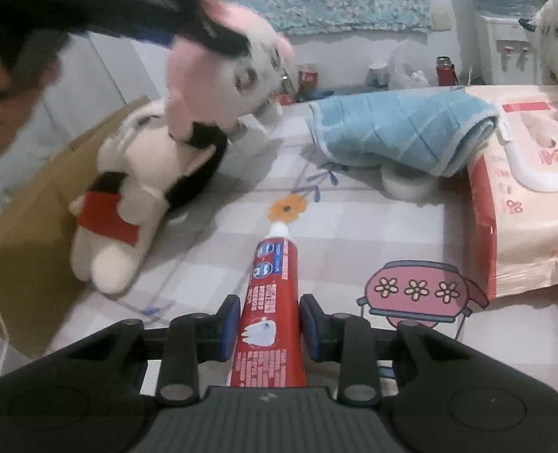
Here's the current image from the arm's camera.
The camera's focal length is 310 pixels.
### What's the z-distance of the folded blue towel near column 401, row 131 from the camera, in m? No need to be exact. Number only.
0.20

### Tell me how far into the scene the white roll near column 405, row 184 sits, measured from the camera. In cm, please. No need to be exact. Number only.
22

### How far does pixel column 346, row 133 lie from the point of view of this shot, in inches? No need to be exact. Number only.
10

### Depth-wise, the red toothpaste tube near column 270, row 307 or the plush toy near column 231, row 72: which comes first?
red toothpaste tube

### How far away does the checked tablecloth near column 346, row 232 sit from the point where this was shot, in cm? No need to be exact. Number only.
22

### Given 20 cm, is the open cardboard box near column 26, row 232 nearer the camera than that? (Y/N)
N.

